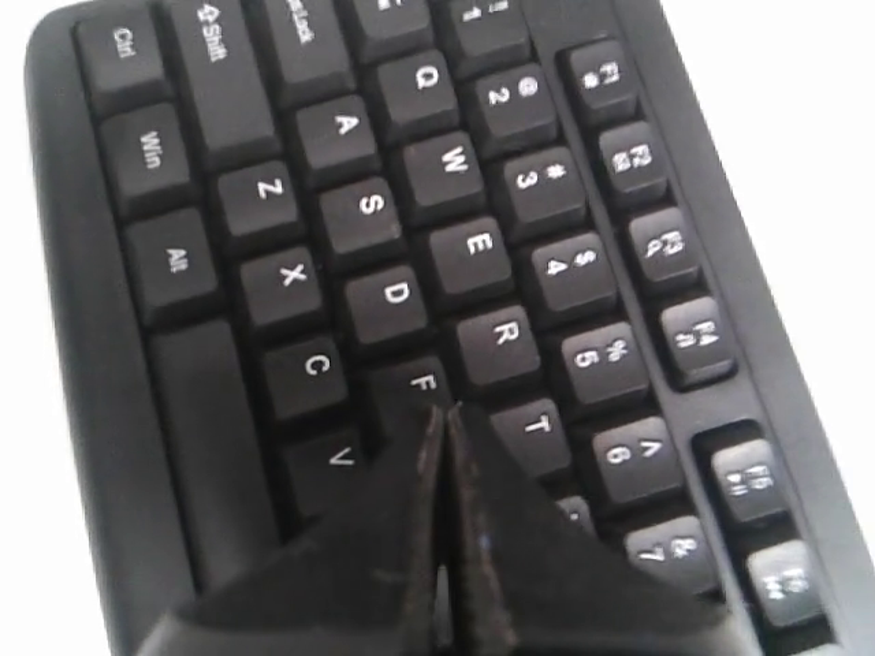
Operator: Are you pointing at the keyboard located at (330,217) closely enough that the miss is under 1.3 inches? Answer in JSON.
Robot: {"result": false}
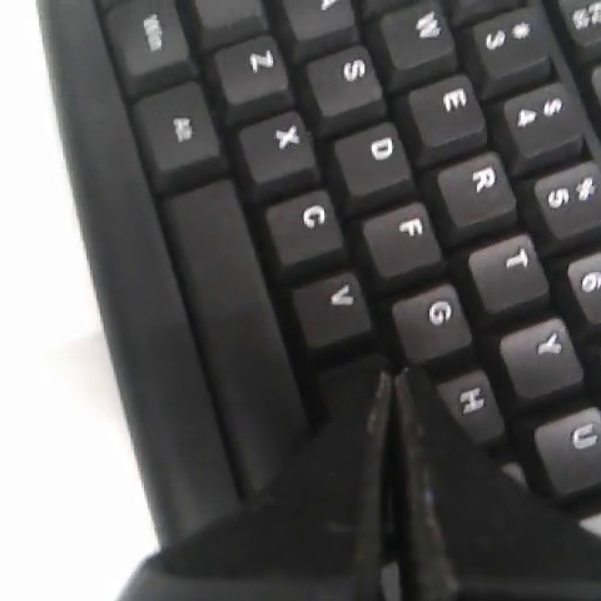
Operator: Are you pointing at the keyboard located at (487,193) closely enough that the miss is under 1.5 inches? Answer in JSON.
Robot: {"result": false}
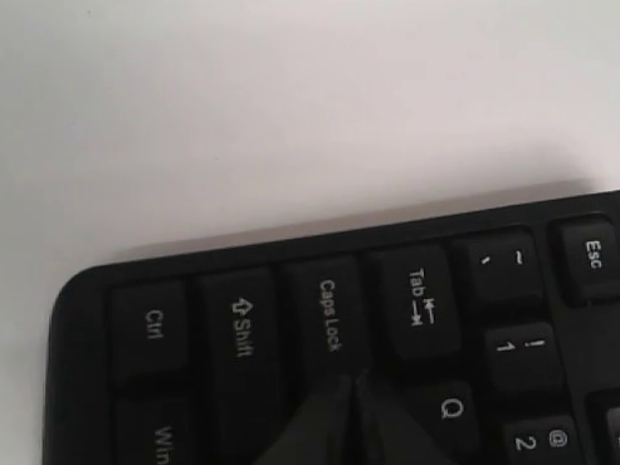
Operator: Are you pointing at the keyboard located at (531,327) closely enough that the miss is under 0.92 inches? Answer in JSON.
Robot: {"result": false}
